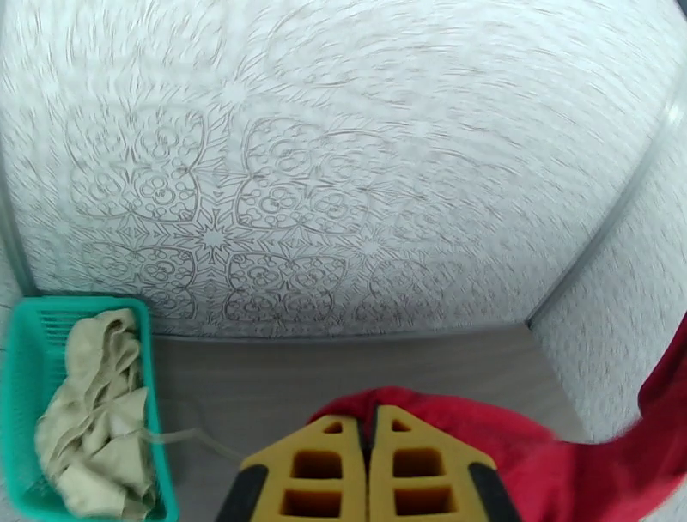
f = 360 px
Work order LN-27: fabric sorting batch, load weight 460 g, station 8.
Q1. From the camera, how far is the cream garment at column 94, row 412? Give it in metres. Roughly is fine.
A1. 0.33

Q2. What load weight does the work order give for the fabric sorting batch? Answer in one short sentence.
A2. The load weight is 460 g.

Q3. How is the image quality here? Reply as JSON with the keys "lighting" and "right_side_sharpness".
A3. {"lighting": "bright", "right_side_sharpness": "blurry"}

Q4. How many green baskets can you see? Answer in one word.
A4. One

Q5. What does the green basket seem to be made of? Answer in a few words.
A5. Molded plastic

